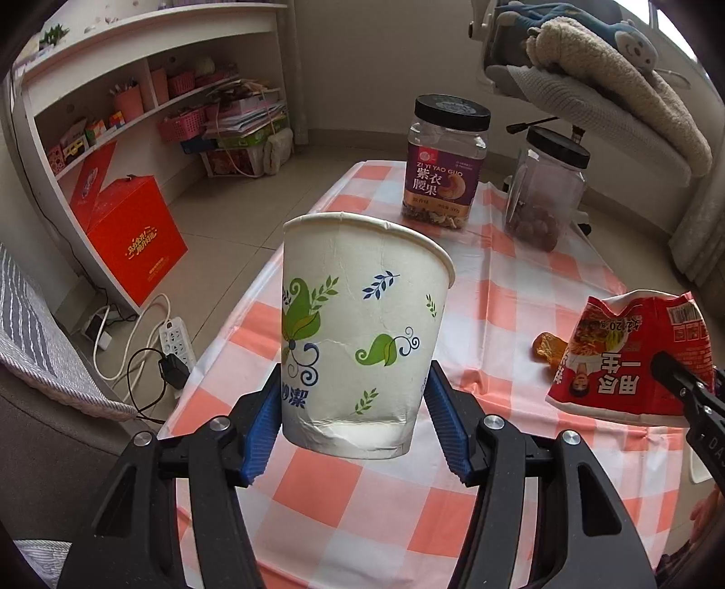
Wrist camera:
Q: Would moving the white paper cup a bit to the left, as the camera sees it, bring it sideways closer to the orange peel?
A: no
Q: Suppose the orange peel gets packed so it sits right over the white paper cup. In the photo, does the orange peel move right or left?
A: left
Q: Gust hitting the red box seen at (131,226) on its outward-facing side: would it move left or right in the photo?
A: right
